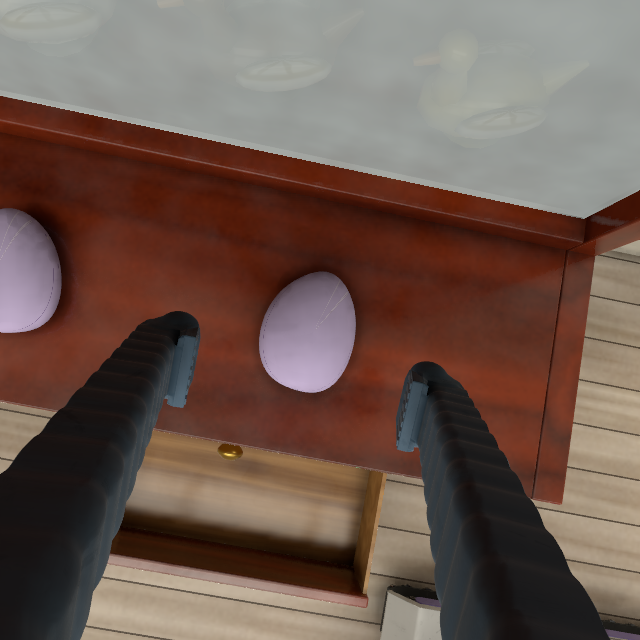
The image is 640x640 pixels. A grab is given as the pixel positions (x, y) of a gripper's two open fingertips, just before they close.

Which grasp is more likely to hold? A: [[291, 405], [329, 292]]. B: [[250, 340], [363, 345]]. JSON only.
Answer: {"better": "B", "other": "finger_hits_object"}

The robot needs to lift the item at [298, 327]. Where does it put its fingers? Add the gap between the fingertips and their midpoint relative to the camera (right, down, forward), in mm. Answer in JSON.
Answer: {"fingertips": [[248, 321], [366, 340]], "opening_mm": 90, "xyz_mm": [-9, 9, 392]}

